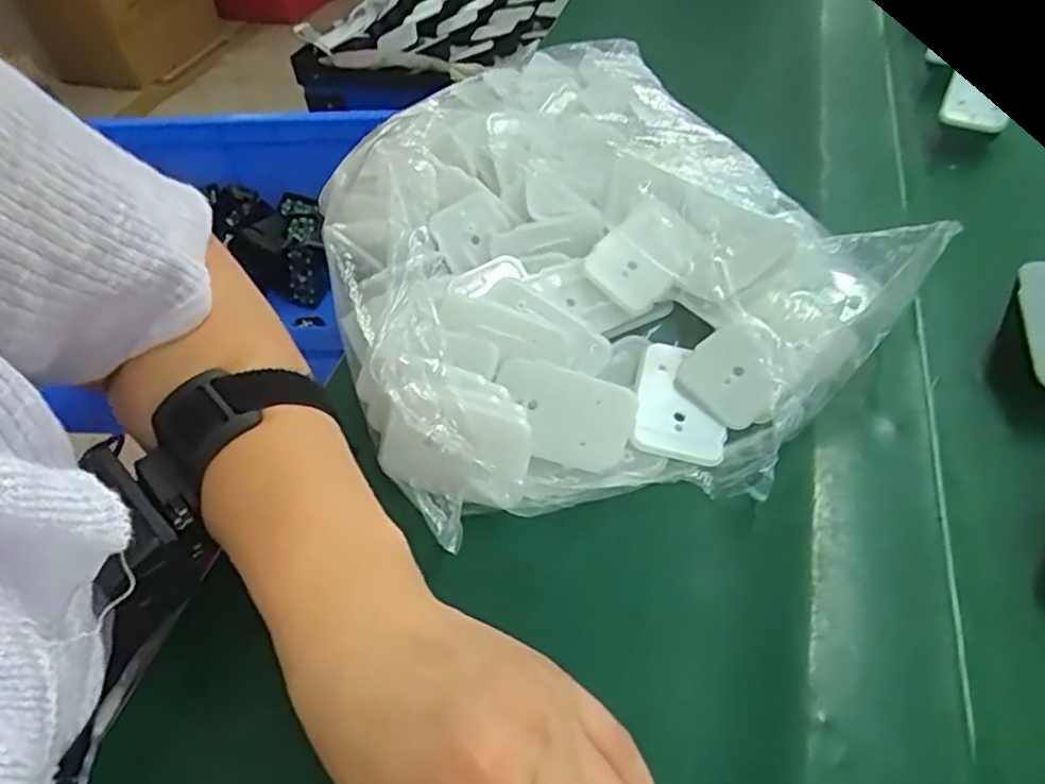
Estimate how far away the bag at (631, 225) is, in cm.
37.2
